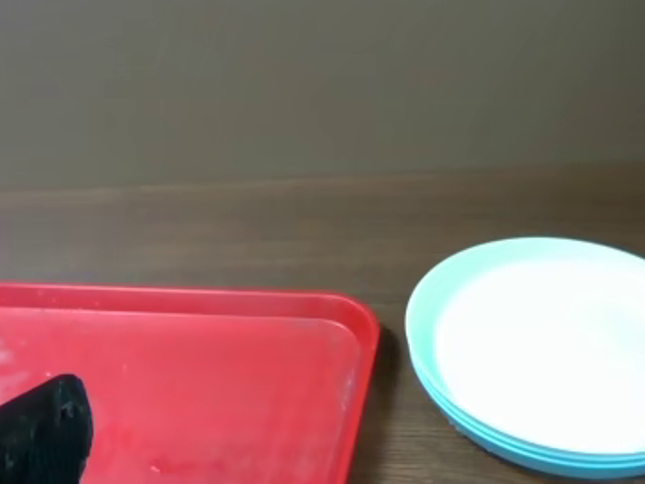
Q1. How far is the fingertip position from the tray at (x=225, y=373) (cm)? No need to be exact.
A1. Approx. 30 cm.

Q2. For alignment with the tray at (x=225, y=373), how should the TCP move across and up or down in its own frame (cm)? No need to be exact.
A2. 9 cm to the left, then 19 cm down.

